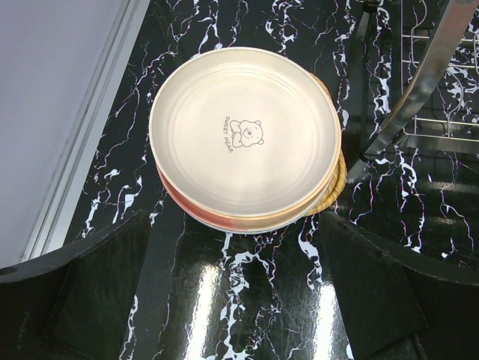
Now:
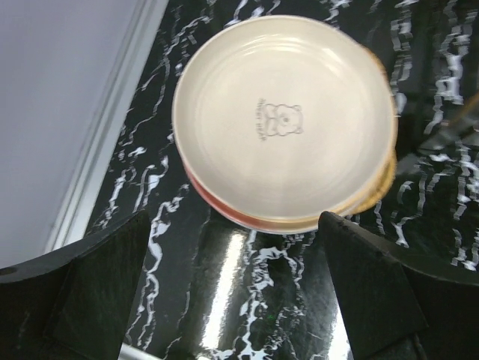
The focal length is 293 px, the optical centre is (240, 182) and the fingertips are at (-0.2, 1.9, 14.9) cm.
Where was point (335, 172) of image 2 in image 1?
[295, 175]
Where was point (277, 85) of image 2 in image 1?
[240, 105]
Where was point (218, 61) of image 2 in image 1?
[187, 85]
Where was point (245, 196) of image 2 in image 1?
[218, 200]
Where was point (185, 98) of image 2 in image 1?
[159, 117]
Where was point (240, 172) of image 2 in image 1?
[212, 179]
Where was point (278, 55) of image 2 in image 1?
[240, 80]
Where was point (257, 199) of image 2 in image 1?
[229, 202]
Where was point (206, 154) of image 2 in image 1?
[180, 165]
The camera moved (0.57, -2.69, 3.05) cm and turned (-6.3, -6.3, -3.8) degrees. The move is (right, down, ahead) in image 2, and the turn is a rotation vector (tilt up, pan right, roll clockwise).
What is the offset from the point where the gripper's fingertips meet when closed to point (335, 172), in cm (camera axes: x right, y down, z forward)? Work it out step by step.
Same point in image 1: (295, 175)
Lens distortion: small
Without the rotation = (295, 175) rotated by (6.3, 6.3, 3.8) degrees = (331, 147)
Disparity in y = 147 - 172 = -25 px
Pixels from centre = 147 - 182 = -35 px
Depth = (focal length * move down - pixels from centre * move ahead) / disparity = (293 * (-2.69) - (-35) * 3.05) / (-25) = (-788.17 - (-106.75)) / (-25) = -681.42 / (-25) = 27.3 cm
Right of the camera = (x - centre x) * depth / focal length = (335 - 240) * 27.3 / 293 = 8.9 cm
Down from the camera = (y - centre y) * depth / focal length = (172 - 182) * 27.3 / 293 = -0.9 cm
From the fingertips = (right, down, depth) - fingertips = (8.9, -0.9, 27.3) - (-0.2, 1.9, 14.9) = (9.1, -2.8, 12.4) cm
Would the fingertips close on that exact spot? no
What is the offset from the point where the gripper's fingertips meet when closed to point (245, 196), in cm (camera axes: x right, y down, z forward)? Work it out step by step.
Same point in image 1: (218, 200)
Lens distortion: small
Without the rotation = (218, 200) rotated by (6.3, 6.3, 3.8) degrees = (250, 167)
Disparity in y = 167 - 196 = -29 px
Pixels from centre = 167 - 182 = -15 px
Depth = (focal length * move down - pixels from centre * move ahead) / disparity = (293 * (-2.69) - (-15) * 3.05) / (-29) = (-788.17 - (-45.75)) / (-29) = -742.42 / (-29) = 25.6 cm
Right of the camera = (x - centre x) * depth / focal length = (245 - 240) * 25.6 / 293 = 0.4 cm
Down from the camera = (y - centre y) * depth / focal length = (196 - 182) * 25.6 / 293 = 1.2 cm
From the fingertips = (right, down, depth) - fingertips = (0.4, 1.2, 25.6) - (-0.2, 1.9, 14.9) = (0.6, -0.7, 10.7) cm
Would the fingertips close on that exact spot? no
